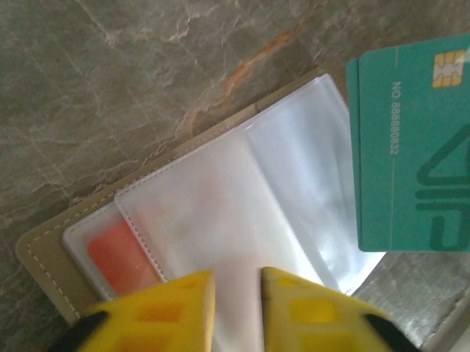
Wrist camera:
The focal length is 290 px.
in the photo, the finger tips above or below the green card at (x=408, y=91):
Below
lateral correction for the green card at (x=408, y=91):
Right
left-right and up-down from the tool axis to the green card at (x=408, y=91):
6 centimeters right, then 6 centimeters up
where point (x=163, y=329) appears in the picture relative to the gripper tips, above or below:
Below
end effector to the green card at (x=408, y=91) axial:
3 centimeters
